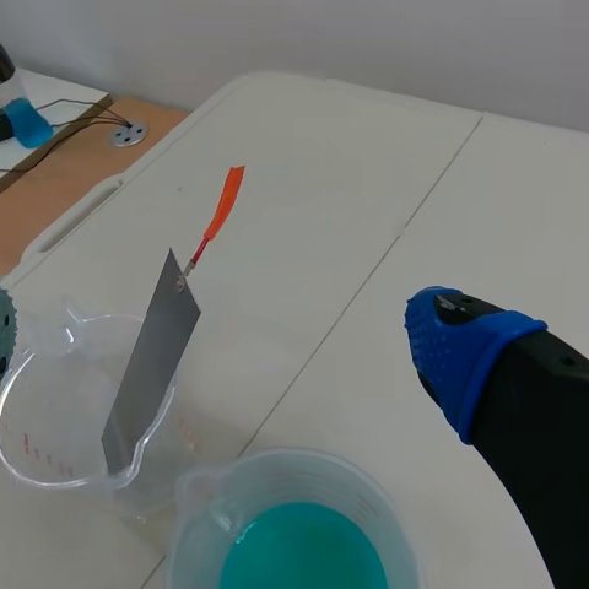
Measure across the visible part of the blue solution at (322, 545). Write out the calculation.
Physical size: about 6.7 cm
Edge pixels: (232, 545), (372, 545)
Size in the image = 372 - 232 = 140 px
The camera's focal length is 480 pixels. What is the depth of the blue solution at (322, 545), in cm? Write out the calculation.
Depth = focal length * physical size / size in the image = 480 * 6.7 / 140 = 23.0 cm
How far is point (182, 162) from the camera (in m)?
0.469
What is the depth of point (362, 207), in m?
0.391
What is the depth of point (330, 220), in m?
0.391
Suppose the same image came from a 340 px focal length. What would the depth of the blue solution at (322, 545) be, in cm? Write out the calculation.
Depth = focal length * physical size / size in the image = 340 * 6.7 / 140 = 16.3 cm
